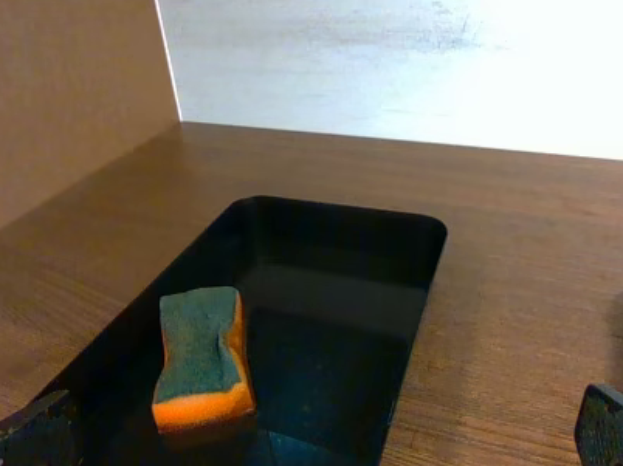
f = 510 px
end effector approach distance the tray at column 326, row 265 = 301 mm
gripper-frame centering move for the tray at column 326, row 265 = Left by 6 mm; down by 136 mm
